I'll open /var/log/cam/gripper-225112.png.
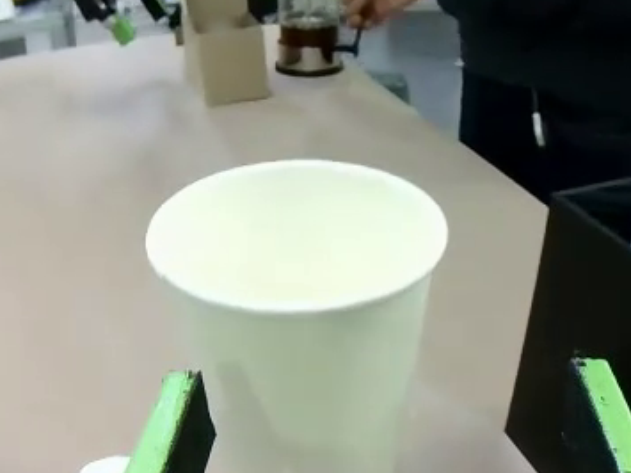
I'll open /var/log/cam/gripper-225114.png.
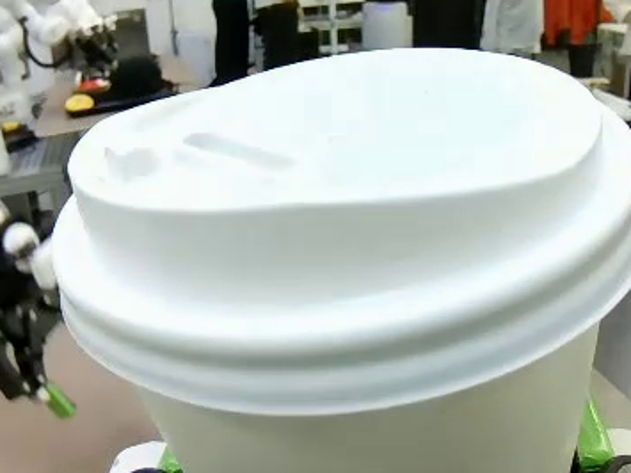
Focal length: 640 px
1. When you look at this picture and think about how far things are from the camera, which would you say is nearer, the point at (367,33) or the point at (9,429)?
point at (9,429)
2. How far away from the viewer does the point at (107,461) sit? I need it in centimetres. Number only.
68.0
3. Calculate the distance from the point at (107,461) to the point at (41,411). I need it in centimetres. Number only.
14.3
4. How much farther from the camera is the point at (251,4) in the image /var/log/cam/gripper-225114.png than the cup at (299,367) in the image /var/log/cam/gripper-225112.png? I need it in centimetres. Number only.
437.1
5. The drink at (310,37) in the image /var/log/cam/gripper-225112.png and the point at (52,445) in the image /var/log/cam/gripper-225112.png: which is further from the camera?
drink at (310,37) in the image /var/log/cam/gripper-225112.png
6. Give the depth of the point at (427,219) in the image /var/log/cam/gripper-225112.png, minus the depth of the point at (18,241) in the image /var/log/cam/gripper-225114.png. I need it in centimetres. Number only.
-28.1
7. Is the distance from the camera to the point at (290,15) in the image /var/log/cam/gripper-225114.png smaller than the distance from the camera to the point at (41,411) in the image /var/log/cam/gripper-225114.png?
Nope
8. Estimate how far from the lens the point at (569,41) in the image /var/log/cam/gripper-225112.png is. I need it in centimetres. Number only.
54.7
